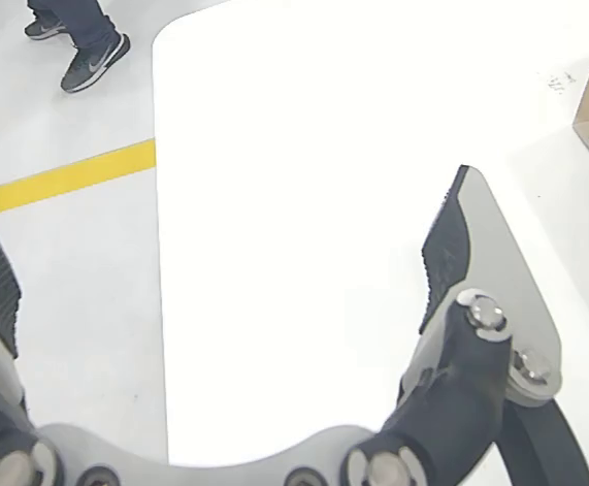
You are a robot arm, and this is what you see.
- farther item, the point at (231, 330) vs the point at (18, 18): point at (18, 18)
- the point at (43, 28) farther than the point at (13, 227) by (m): 0.230
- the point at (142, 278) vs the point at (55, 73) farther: point at (55, 73)
